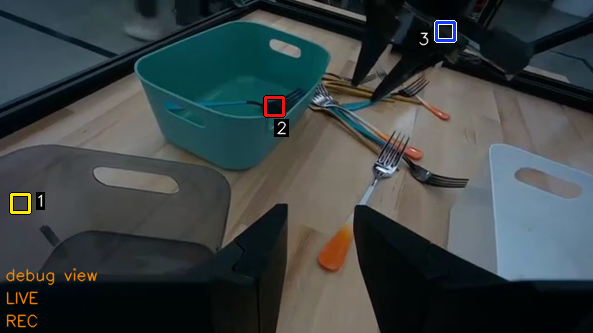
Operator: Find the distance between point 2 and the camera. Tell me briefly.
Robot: Estimated at 39.3 cm.
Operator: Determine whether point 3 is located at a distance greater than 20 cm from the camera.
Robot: Yep
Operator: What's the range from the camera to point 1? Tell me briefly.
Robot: The depth is 19.4 cm.
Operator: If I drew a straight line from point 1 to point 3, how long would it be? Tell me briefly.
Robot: About 33.4 cm.
